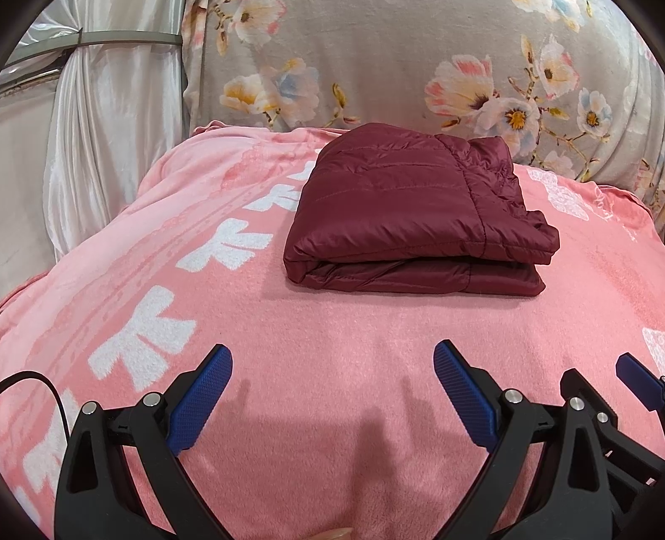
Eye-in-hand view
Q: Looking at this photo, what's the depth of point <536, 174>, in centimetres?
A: Looks like 49.6 centimetres.
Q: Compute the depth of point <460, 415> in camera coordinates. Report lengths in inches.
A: Looks like 3.1 inches.
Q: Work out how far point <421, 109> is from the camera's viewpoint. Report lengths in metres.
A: It's about 0.517 metres away.
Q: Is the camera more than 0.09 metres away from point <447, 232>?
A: Yes
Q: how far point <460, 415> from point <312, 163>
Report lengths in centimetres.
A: Best guess: 55.1 centimetres.
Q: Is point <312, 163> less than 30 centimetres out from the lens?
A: No
